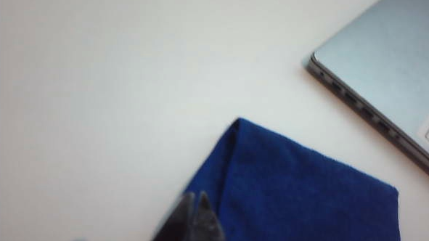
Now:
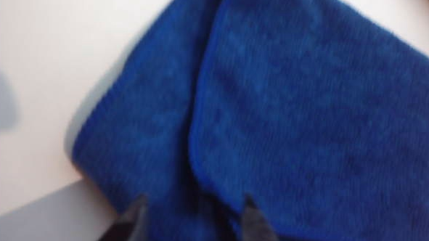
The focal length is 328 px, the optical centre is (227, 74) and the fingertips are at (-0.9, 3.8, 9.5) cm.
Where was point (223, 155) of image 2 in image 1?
out of view
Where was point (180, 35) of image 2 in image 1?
[209, 182]
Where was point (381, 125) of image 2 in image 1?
[351, 233]
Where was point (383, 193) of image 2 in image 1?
out of view
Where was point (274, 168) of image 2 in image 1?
out of view
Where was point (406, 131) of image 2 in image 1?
[371, 236]
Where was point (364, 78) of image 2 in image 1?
[332, 199]
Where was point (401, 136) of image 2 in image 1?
[367, 240]
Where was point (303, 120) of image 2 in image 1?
[292, 232]
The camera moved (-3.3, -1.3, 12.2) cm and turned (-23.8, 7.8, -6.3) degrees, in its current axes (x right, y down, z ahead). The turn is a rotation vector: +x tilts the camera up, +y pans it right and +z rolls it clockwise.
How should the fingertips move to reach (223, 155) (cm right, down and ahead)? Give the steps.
Same point in image 1: out of view, so can't triangulate
Depth ≈ 13.8 cm
Right of the camera = (x − centre x) × depth / focal length = (223 − 227) × 13.8 / 328 = -0.2 cm
Down from the camera = (y − centre y) × depth / focal length = (155 − 74) × 13.8 / 328 = 3.4 cm
From the fingertips = (right, down, depth) − fingertips = (-0.2, 3.4, 13.8) − (-0.9, 3.8, 9.5) = (0.7, -0.4, 4.3) cm
Between the fingers? no
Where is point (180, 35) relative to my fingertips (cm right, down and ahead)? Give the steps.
Same point in image 1: (209, 182)
Lens distortion: small
Without the rotation = (209, 182) rotated by (23.8, -7.8, 6.3) degrees = (161, 38)
Shift in x = 161 − 180 = -19 px
Pixels from centre = 161 − 227 = -66 px
Depth = (focal length × move right − pixels from centre × move ahead) / shift = (328 × (-3.3) − (-66) × 12.2) / (-19) = (-1082.4 − (-805.2)) / (-19) = -277.2 / (-19) = 14.6 cm
Right of the camera = (x − centre x) × depth / focal length = (180 − 227) × 14.6 / 328 = -2.1 cm
Down from the camera = (y − centre y) × depth / focal length = (35 − 74) × 14.6 / 328 = -1.7 cm
From the fingertips = (right, down, depth) − fingertips = (-2.1, -1.7, 14.6) − (-0.9, 3.8, 9.5) = (-1.2, -5.5, 5.1) cm
Between the fingers? no
